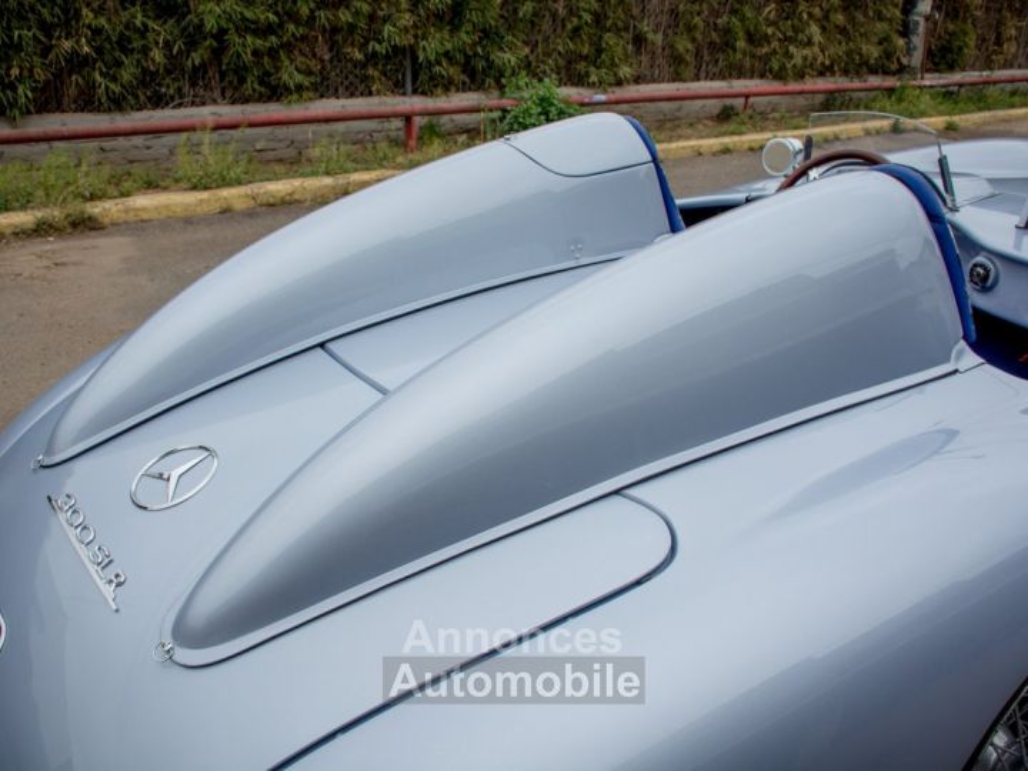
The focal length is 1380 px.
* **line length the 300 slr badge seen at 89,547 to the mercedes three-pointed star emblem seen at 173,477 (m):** 0.16
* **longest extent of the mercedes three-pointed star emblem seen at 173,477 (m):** 0.14
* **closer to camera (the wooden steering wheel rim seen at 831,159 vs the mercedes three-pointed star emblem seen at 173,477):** mercedes three-pointed star emblem
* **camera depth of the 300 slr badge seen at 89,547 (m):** 1.91
